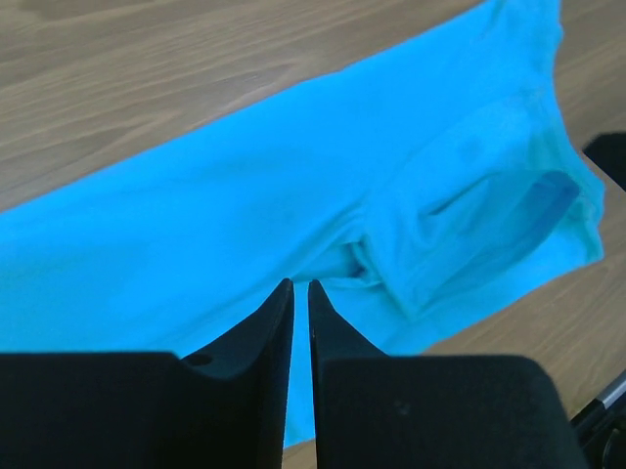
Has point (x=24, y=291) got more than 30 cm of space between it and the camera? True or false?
False
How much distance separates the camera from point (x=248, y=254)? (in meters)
0.238 m
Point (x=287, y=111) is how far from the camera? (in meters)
0.241 m
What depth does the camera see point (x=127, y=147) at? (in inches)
8.4 in
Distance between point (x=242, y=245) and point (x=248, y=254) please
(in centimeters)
0.7 cm
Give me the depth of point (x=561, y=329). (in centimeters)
35.8 cm
